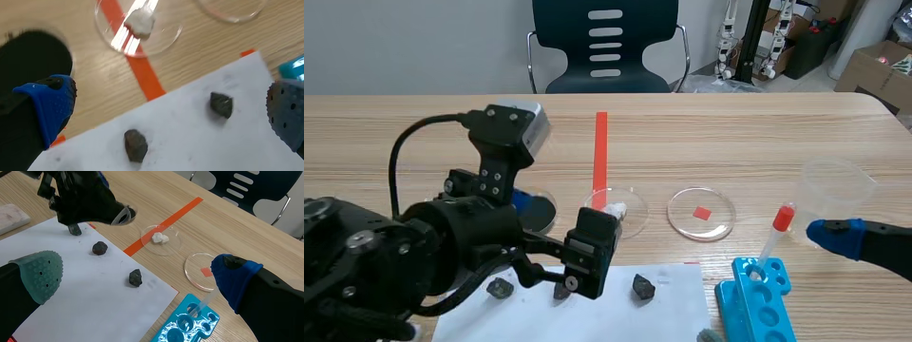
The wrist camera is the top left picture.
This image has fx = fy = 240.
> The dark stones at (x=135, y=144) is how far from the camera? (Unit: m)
It's 0.197 metres away.
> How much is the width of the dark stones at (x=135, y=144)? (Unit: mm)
Approximately 19 millimetres.
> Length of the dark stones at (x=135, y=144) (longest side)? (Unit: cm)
Roughly 2.9 centimetres at its longest.
